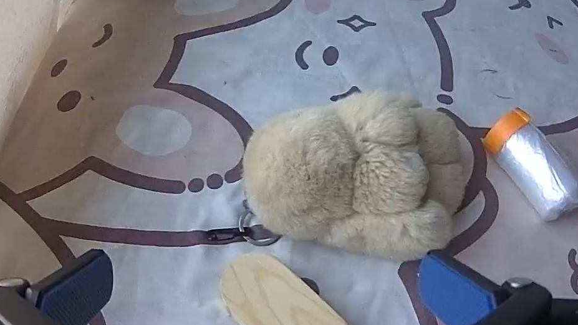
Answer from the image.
[request] Approaching the plush toy to sweep it apart from the oval wooden block at column 265, row 297: come at it from the right or left, in camera terms?
a) right b) left
[reply] b
[request] Reading the scene right to left like a line of text, which comes first, the oval wooden block at column 265, row 297 or the plush toy?
a) the oval wooden block b) the plush toy
[reply] b
[request] Reading the picture as a north-up map, is the oval wooden block at column 265, row 297 further north than the plush toy?
a) yes b) no
[reply] b
